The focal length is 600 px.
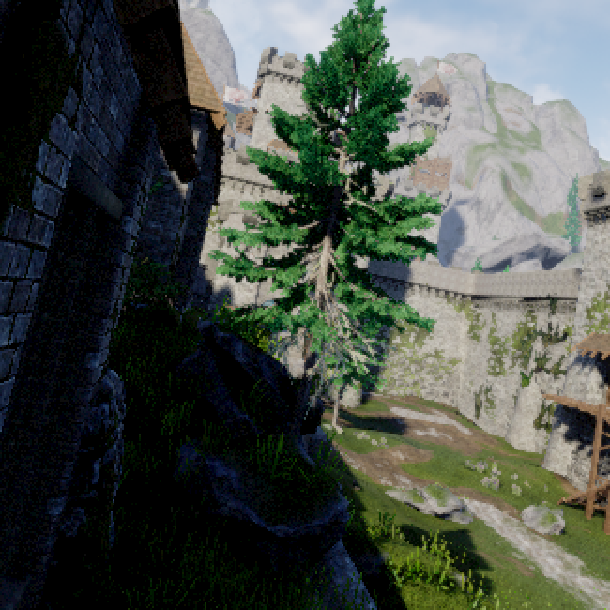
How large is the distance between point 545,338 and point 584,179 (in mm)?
15395

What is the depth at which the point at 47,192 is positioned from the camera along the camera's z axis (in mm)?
3289

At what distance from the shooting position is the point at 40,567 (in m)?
6.46

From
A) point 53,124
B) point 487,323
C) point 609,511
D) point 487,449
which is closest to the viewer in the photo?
point 53,124

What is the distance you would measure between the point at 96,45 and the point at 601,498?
40698 mm

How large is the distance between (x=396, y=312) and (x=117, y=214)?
243 inches

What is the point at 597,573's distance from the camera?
29.2m

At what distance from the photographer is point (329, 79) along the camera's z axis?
39.7ft

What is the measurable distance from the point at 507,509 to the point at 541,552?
6.47 meters

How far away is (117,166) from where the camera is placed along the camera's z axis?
610cm

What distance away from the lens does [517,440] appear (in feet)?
185

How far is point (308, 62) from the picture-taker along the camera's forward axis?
1227 cm

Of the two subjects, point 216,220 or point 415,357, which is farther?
point 415,357

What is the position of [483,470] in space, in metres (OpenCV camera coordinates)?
(11.76, 10.52, 42.06)

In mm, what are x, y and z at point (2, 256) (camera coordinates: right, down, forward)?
(-1458, -253, 2853)

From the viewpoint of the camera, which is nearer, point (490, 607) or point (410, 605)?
point (410, 605)

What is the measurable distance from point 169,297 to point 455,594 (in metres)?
8.90

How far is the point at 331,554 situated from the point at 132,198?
7480mm

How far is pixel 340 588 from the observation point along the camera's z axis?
9860mm

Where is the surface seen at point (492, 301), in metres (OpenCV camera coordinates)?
(20.53, -0.96, 67.00)

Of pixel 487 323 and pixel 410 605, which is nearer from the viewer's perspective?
pixel 410 605

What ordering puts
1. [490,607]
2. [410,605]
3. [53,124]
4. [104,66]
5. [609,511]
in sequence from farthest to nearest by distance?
[609,511], [490,607], [410,605], [104,66], [53,124]

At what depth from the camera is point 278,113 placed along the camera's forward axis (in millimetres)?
12610
